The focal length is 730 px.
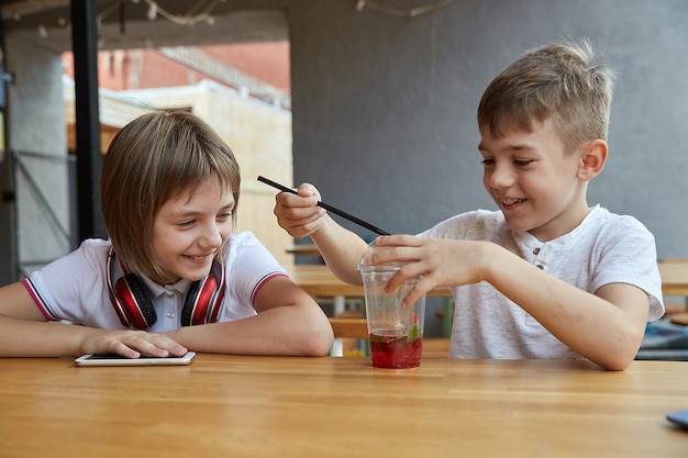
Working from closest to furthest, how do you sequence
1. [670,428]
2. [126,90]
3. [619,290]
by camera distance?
[670,428], [619,290], [126,90]

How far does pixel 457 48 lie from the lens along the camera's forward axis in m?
5.17

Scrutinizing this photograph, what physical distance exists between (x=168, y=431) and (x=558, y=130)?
95 cm

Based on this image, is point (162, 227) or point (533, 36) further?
point (533, 36)

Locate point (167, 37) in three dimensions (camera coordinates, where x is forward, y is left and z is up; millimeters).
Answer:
(6285, 1510, 1637)

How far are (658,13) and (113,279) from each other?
4567mm

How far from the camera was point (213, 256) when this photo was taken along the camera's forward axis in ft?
4.86

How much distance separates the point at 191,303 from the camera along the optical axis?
147 cm

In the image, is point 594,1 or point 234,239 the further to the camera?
point 594,1

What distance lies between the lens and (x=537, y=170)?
138 cm

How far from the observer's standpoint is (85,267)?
1534mm

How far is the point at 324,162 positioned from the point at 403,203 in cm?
66

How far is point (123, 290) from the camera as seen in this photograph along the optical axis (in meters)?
1.46

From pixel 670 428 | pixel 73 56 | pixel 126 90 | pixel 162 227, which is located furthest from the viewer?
pixel 126 90

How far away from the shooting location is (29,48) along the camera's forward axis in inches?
259

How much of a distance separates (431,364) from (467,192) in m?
4.16

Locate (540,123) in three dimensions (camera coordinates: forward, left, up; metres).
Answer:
(1.39, -0.37, 0.20)

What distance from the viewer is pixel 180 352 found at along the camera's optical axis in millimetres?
1215

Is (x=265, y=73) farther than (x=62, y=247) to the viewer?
Yes

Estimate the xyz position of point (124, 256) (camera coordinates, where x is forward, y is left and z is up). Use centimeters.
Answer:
(148, 44, -6)

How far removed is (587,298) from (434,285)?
25cm

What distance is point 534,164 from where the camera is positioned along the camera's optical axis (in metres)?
1.38

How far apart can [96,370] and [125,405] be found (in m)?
0.27
